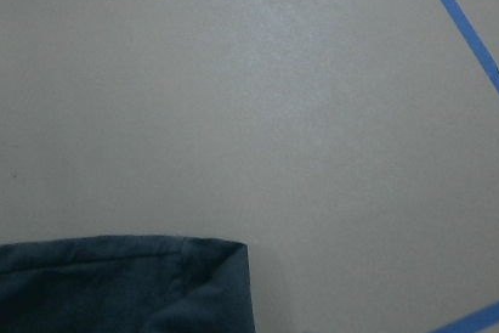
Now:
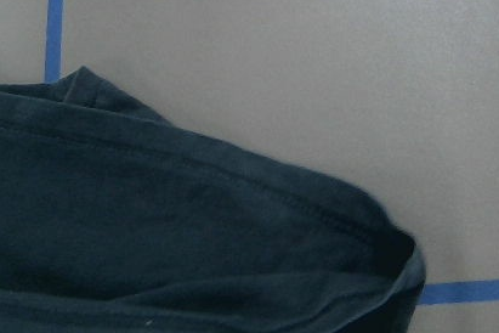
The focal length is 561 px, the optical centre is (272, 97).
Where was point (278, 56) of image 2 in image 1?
[131, 210]
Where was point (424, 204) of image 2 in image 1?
[290, 309]
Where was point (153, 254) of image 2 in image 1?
out of view
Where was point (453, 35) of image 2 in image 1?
[278, 151]
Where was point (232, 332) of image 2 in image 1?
out of view
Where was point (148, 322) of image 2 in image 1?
out of view
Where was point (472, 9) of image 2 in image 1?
[288, 124]
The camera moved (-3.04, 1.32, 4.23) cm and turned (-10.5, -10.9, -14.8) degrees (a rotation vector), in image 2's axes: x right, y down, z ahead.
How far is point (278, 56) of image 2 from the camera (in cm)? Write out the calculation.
In image 1: (131, 210)
Lens distortion: small
With the camera's turn undone = (131, 210) rotated by (10.5, 10.9, 14.8) degrees = (231, 80)
Disparity in x = 231 - 278 = -47 px
Pixels from centre = 231 - 272 = -41 px
Depth = (focal length * move right - pixels from centre * move ahead) / disparity = (561 * (-3.04) - (-41) * 4.23) / (-47) = (-1705.44 - (-173.43)) / (-47) = -1532.01 / (-47) = 32.6 cm
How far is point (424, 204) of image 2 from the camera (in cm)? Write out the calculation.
In image 1: (290, 309)
Lens distortion: small
With the camera's turn undone = (290, 309) rotated by (10.5, 10.9, 14.8) degrees = (354, 212)
Disparity in x = 354 - 424 = -70 px
Pixels from centre = 354 - 272 = 82 px
Depth = (focal length * move right - pixels from centre * move ahead) / disparity = (561 * (-3.04) - 82 * 4.23) / (-70) = (-1705.44 - 346.86) / (-70) = -2052.3 / (-70) = 29.3 cm
